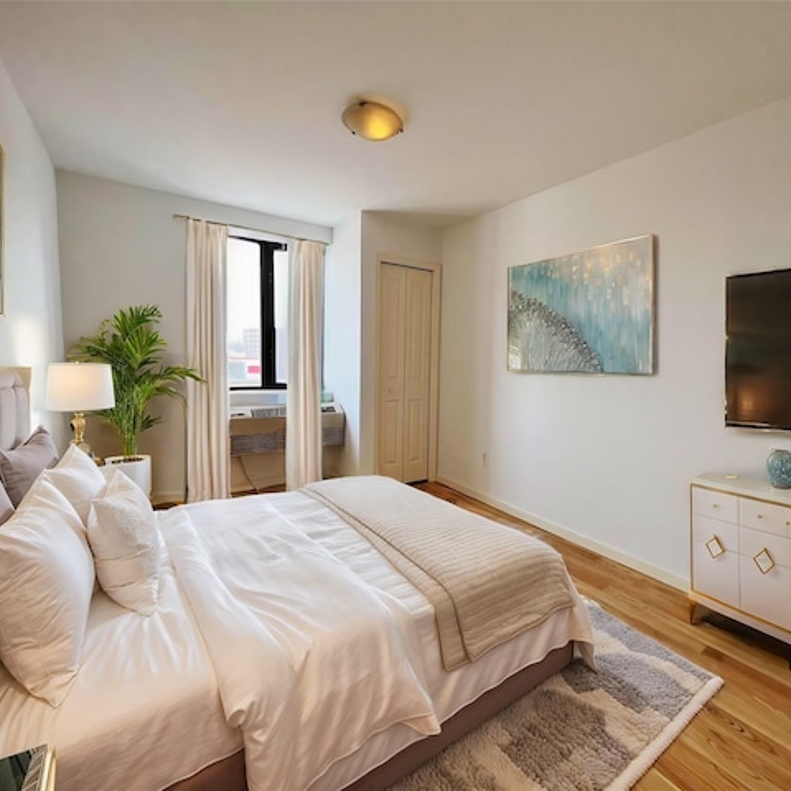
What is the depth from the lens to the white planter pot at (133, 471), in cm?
306.8
